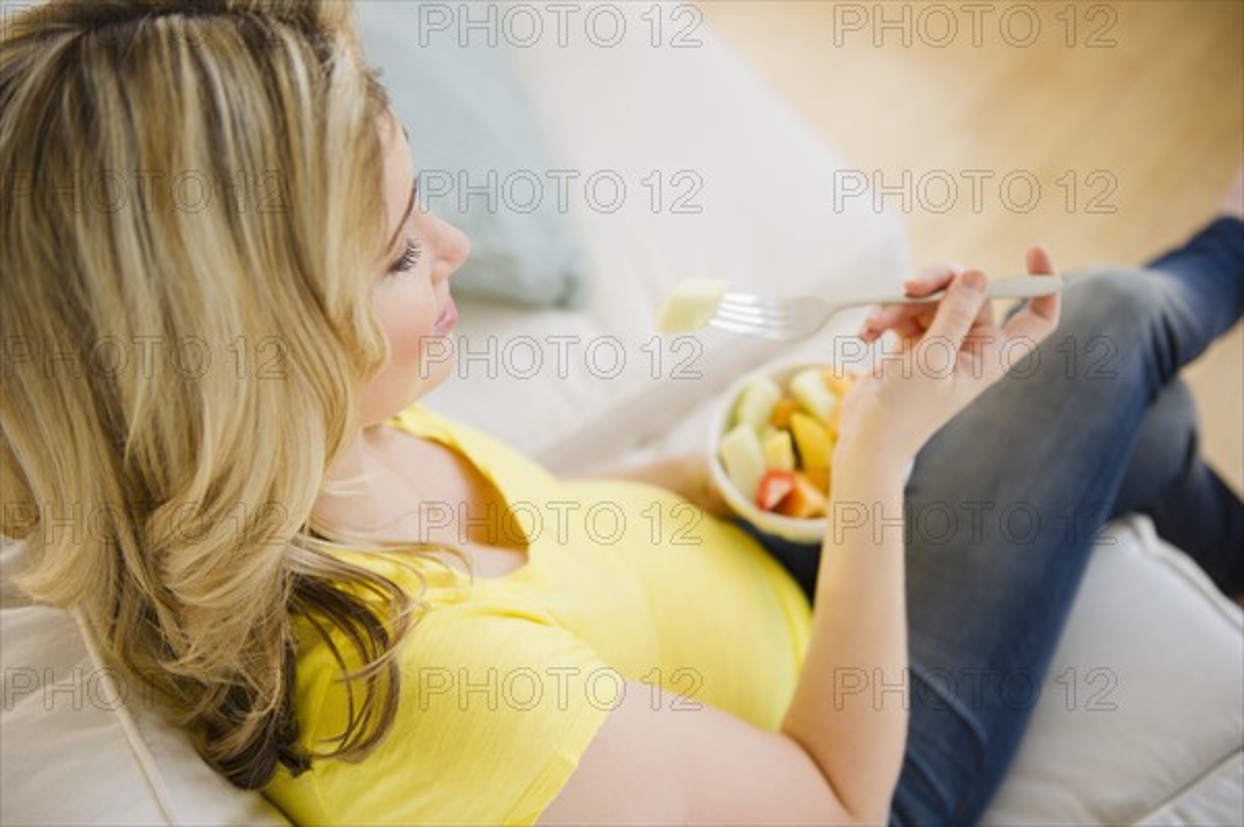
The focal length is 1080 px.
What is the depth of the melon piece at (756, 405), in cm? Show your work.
Edges: (765, 375), (736, 426)
True size ≈ 5.2 cm
Size in the image = √((765 − 736)² + (426 − 375)²) = 59 px
Depth = focal length × true size / size in the image = 1080 × 5.2 / 59 = 95.2 cm
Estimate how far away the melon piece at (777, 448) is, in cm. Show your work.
Edges: (779, 430), (779, 470)
True size ≈ 3.3 cm
Size in the image = 470 − 430 = 40 px
Depth = focal length × true size / size in the image = 1080 × 3.3 / 40 = 89.1 cm
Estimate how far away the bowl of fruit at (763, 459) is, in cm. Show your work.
Edges: (793, 364), (792, 542)
True size ≈ 14.9 cm
Size in the image = √((793 − 792)² + (542 − 364)²) = 178 px
Depth = focal length × true size / size in the image = 1080 × 14.9 / 178 = 90.4 cm
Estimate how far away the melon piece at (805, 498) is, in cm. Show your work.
Edges: (777, 508), (827, 508)
True size ≈ 4.1 cm
Size in the image = 827 − 777 = 50 px
Depth = focal length × true size / size in the image = 1080 × 4.1 / 50 = 88.6 cm
